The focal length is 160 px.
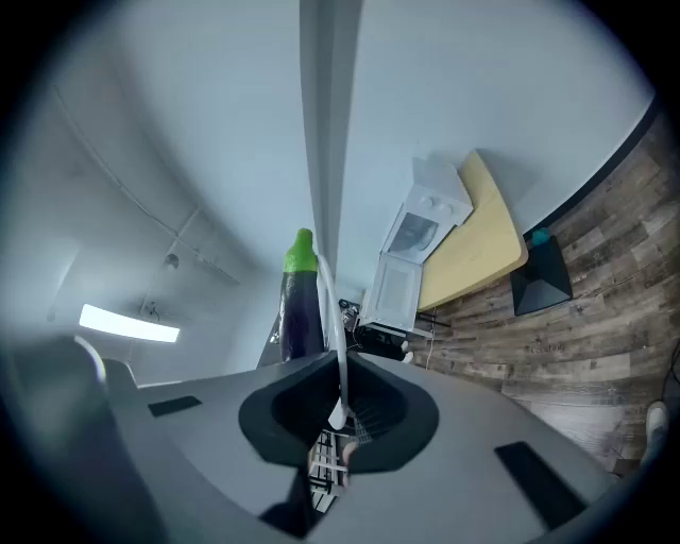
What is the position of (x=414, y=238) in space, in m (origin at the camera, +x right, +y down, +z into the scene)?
(0.447, -0.188, 0.934)

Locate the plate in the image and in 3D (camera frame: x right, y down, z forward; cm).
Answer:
[342,367], at (0.0, 6.4, 9.6)

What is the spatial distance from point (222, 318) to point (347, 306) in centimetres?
243.5

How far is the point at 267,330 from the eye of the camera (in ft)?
8.70

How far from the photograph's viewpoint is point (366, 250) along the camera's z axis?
158.7 centimetres

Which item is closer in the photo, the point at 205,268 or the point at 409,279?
the point at 409,279

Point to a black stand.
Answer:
(547,274)

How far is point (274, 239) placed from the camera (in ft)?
5.42

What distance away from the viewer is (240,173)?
926 millimetres

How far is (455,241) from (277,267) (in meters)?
2.43

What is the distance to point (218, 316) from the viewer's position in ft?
8.38

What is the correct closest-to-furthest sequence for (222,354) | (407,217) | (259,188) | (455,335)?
1. (407,217)
2. (259,188)
3. (455,335)
4. (222,354)

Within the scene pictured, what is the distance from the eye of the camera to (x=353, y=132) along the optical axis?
67.7 cm

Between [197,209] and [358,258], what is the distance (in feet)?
6.73

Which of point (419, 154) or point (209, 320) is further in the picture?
point (209, 320)

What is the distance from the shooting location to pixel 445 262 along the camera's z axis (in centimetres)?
61.6

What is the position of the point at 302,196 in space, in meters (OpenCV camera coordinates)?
(-0.263, -0.481, 0.991)

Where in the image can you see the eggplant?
(301, 303)

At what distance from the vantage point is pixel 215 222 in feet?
5.71

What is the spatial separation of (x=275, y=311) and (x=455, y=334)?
272.7 cm
